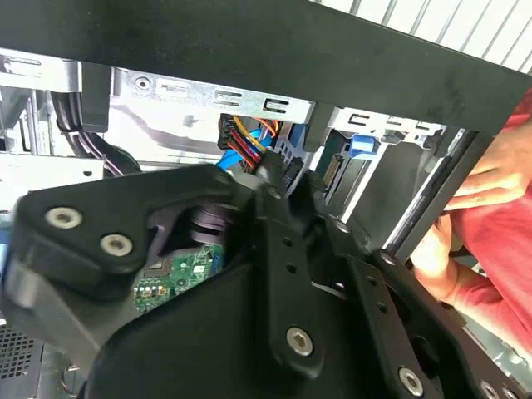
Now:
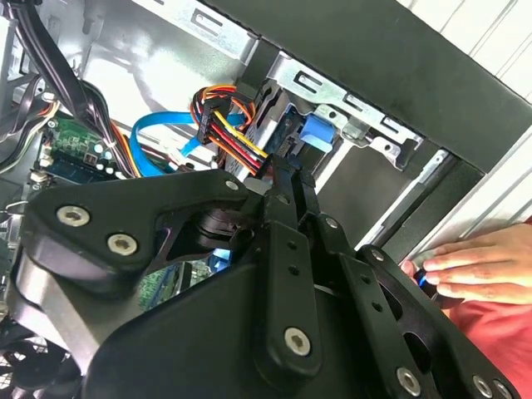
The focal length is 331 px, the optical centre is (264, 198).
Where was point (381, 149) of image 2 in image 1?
[412, 140]
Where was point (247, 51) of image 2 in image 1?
[308, 114]
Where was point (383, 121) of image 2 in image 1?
[417, 125]
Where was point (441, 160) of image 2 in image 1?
[461, 134]
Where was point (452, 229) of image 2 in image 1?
hidden
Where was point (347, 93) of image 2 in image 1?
[390, 116]
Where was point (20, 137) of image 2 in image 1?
hidden
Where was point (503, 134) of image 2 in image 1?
[508, 102]
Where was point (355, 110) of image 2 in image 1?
[396, 126]
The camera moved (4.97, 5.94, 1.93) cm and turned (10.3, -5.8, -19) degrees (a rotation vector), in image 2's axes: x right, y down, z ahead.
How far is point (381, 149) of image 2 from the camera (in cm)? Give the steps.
In image 1: (412, 140)
Lens distortion: small
With the camera's turn undone = (412, 140) rotated by (-10.3, 5.8, 19) degrees = (455, 257)
Shift in y = 257 − 149 = 108 px
Pixels from centre = 257 − 198 = 59 px
Depth = (focal length × move down − pixels from centre × move ahead) / shift = (331 × 5.94 − 59 × 1.93) / 108 = (1966.14 − 113.87) / 108 = 1852.27 / 108 = 17.2 cm
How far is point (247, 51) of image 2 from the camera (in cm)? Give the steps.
In image 1: (308, 114)
Lens distortion: small
With the camera's turn undone = (308, 114) rotated by (-10.3, 5.8, 19) degrees = (356, 197)
Shift in y = 197 − 51 = 146 px
Pixels from centre = 197 − 198 = -1 px
Depth = (focal length × move down − pixels from centre × move ahead) / shift = (331 × 5.94 − (-1) × 1.93) / 146 = (1966.14 − (-1.93)) / 146 = 1968.07 / 146 = 13.5 cm
